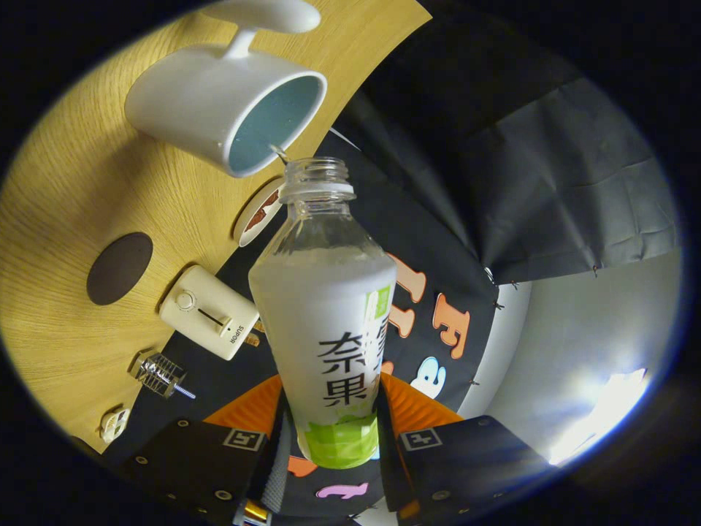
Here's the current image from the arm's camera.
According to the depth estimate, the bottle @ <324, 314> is 7 cm from the camera.
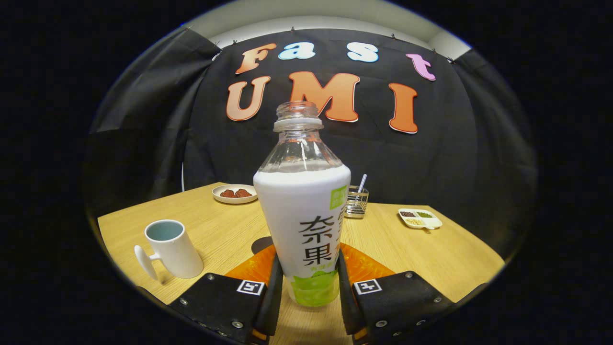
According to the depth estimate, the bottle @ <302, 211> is 7 cm from the camera.
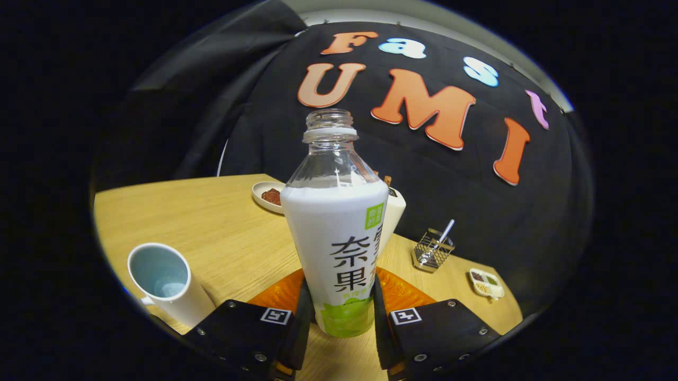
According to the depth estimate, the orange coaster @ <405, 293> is 9 cm from the camera.
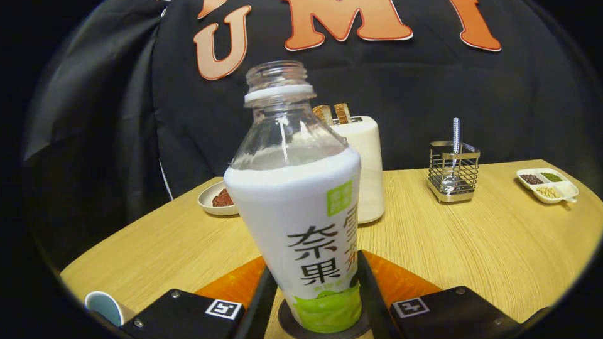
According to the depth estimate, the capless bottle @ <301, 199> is 7 cm from the camera.
